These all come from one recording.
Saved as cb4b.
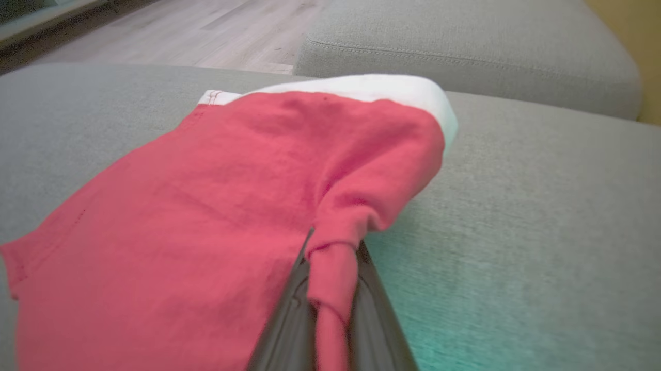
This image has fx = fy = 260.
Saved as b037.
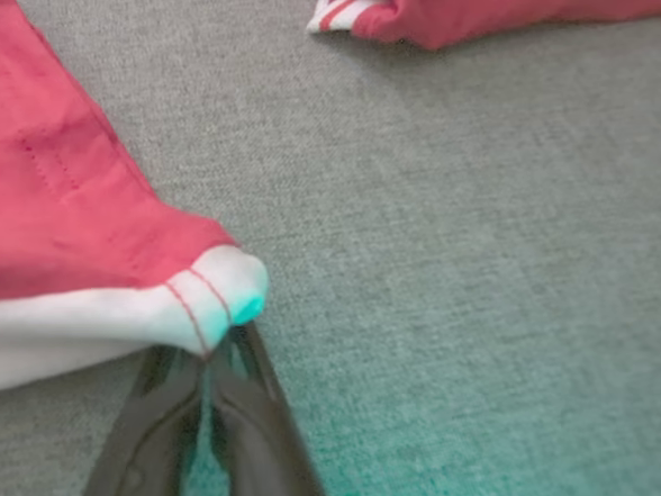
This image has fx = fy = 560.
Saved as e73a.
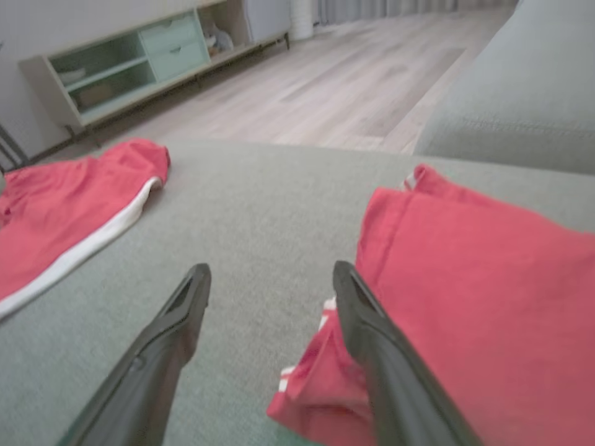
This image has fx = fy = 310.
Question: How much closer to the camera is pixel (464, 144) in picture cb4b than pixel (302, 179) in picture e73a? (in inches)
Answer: 4.8

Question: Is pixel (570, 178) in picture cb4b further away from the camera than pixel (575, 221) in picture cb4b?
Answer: Yep

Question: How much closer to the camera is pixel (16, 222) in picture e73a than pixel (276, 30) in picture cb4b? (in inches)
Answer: 40.9

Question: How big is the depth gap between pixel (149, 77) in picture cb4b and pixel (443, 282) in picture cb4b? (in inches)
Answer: 6.4

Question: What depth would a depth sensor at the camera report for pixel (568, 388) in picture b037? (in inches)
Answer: 4.2

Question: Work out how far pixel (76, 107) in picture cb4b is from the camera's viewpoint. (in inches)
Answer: 9.2

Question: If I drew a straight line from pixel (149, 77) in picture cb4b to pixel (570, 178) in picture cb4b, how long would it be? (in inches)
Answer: 15.5

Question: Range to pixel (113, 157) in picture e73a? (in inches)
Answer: 13.8

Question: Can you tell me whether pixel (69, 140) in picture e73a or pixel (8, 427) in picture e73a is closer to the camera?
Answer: pixel (8, 427) in picture e73a

